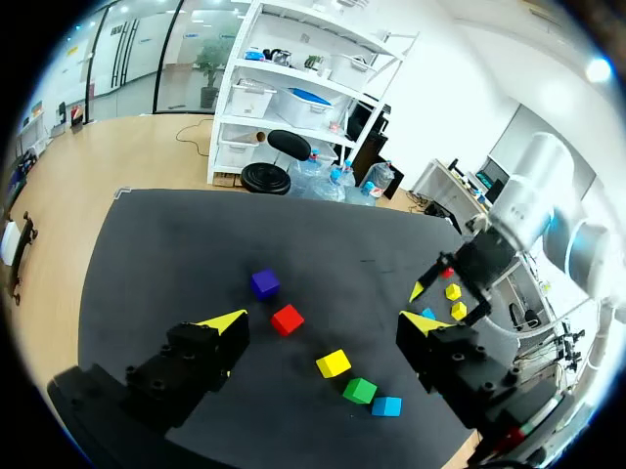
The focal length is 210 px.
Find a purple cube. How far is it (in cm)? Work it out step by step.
Pixel: (266, 285)
Edges: (259, 272), (270, 295)
Apparent span = √((270 − 259)² + (295 − 272)²) = 25 px
Actual span ≈ 3.5 cm
Distance from the camera = focal length × actual span ÷ apparent span = 210 × 3.5 ÷ 25 = 29.4 cm
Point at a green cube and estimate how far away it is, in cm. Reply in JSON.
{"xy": [359, 391], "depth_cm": 21.1}
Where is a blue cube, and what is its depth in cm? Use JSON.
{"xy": [385, 405], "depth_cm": 20.3}
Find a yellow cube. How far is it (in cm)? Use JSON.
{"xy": [334, 363], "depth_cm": 22.8}
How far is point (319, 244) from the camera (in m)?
0.402
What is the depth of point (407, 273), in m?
0.453
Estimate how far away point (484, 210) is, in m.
1.821
